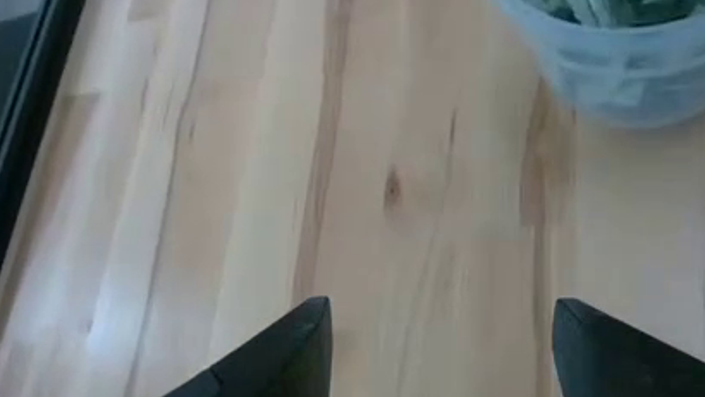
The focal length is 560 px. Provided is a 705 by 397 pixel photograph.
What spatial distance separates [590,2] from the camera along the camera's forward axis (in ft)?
0.566

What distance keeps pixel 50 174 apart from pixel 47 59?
0.091m

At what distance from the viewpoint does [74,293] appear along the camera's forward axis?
338mm

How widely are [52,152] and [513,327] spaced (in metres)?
0.333

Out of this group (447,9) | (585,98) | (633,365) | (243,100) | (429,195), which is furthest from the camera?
(243,100)

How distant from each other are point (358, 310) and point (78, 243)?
0.652 ft

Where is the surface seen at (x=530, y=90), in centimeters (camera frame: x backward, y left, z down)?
(-25.3, -8.2, -5.0)

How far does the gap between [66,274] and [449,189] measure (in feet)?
0.794

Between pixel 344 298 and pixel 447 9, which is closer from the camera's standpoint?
pixel 344 298

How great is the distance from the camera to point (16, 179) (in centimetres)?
39.2

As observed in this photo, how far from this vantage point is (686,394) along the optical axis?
63 mm

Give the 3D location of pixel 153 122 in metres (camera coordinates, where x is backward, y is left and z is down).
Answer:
(-0.361, 0.124, -0.047)

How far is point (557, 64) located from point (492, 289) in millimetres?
95

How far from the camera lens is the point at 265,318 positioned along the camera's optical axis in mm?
272

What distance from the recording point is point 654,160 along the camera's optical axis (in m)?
0.217

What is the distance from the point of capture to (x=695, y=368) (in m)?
0.071

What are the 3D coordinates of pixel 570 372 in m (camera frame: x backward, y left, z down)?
(-0.093, -0.038, 0.030)

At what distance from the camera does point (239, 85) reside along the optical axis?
33.8cm

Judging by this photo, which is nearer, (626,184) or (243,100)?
(626,184)

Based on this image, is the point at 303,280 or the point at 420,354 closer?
the point at 420,354

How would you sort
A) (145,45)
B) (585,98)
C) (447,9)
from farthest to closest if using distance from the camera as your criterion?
1. (145,45)
2. (447,9)
3. (585,98)

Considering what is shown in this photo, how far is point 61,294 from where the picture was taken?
343 millimetres

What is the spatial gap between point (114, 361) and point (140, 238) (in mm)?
70
